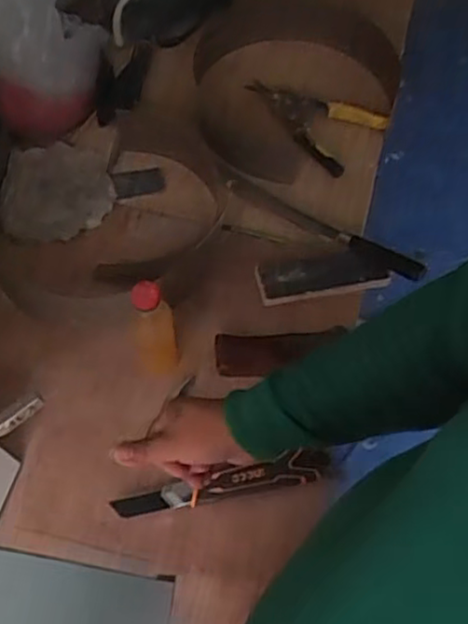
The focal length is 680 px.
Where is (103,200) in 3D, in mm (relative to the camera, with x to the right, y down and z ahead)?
(-190, -162, 980)

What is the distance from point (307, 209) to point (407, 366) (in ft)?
1.667

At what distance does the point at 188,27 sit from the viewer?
1089 millimetres

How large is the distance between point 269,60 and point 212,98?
15.5cm

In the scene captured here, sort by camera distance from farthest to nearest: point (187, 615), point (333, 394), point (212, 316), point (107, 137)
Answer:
point (107, 137) > point (212, 316) > point (187, 615) > point (333, 394)

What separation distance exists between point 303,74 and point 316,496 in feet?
2.330

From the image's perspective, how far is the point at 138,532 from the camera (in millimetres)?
752

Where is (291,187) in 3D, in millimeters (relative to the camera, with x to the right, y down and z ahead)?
(85, -184, 1009)

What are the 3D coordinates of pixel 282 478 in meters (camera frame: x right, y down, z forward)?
(0.056, 0.190, 0.777)

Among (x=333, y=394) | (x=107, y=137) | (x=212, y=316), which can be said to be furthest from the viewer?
(x=107, y=137)

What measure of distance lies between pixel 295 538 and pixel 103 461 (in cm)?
23.9

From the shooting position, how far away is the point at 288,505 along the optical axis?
767mm

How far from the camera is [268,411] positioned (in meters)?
0.561

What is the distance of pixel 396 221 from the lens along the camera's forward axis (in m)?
1.613

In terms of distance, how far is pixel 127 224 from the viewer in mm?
972

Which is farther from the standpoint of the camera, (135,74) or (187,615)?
(135,74)

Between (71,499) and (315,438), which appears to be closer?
(315,438)

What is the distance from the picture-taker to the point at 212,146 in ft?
3.354

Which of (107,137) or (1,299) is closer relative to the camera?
(1,299)

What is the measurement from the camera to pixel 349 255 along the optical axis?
0.907 meters

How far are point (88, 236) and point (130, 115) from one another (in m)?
0.211

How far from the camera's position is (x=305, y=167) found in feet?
3.296

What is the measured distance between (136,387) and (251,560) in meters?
0.247
